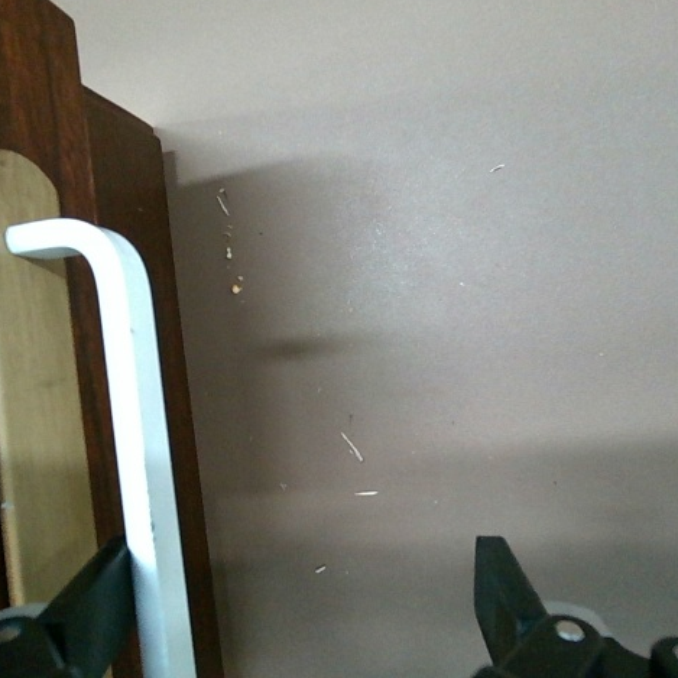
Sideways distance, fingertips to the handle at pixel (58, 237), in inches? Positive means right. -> -2.6
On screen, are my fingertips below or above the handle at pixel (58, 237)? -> below
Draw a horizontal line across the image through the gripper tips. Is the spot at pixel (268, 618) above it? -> no
